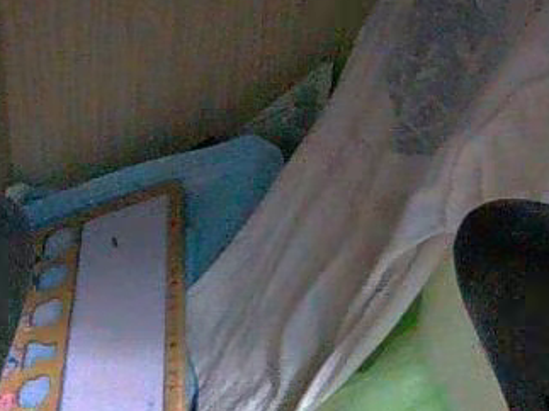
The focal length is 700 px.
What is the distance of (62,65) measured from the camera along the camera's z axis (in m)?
0.620

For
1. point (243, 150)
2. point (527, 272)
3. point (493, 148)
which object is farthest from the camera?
point (243, 150)

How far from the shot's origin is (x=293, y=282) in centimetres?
49.6

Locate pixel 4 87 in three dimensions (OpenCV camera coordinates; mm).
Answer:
(-252, -111, 624)

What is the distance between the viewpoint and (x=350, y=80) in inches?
19.04

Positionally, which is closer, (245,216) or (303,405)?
(303,405)

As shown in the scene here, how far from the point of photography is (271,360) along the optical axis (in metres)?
0.485

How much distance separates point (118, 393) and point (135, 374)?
0.019 metres

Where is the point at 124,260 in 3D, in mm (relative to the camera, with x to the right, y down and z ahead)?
(-133, 49, 607)

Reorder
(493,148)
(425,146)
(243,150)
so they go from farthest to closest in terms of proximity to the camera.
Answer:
(243,150)
(425,146)
(493,148)

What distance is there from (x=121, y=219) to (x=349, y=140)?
0.856 ft

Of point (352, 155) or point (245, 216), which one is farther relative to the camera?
point (245, 216)

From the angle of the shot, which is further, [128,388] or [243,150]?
[243,150]

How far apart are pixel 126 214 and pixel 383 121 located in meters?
0.291

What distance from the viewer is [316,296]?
1.529ft

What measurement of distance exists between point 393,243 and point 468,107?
0.270 feet

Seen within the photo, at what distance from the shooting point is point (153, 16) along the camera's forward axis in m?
0.594

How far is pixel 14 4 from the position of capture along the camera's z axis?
57.8cm

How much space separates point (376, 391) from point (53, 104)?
423 mm

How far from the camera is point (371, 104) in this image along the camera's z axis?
1.513ft

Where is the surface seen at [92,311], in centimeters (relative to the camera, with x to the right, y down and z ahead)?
(-15.5, 9.0, 57.9)

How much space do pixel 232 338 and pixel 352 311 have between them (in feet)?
0.454

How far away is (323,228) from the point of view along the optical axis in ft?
1.573
